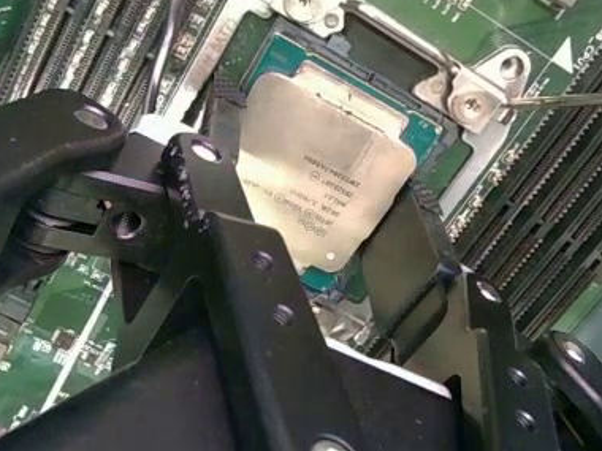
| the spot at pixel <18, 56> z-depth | 14.2 centimeters. |
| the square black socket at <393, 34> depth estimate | 14.3 centimeters. |
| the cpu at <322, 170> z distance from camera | 14.8 centimeters. |
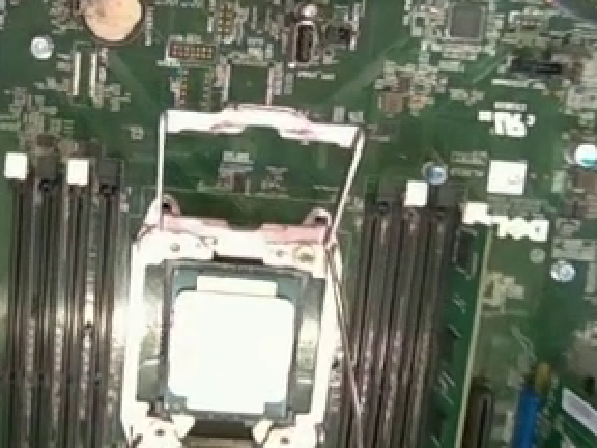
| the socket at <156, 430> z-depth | 30.3 centimeters. |
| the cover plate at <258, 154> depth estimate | 29.6 centimeters. |
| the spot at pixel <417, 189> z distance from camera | 28.8 centimeters. |
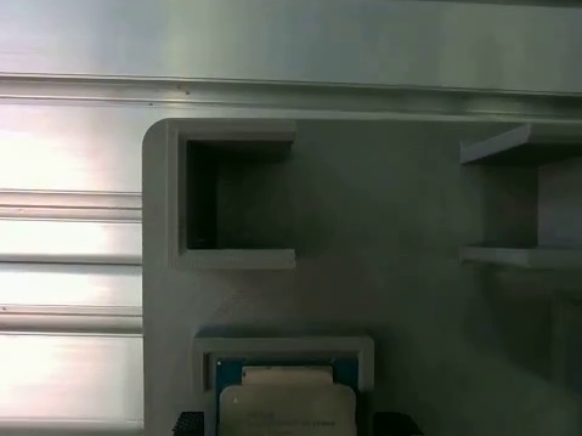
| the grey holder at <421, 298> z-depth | 16.5 centimeters. |
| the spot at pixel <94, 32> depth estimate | 16.3 centimeters. |
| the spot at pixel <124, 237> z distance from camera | 16.3 centimeters. |
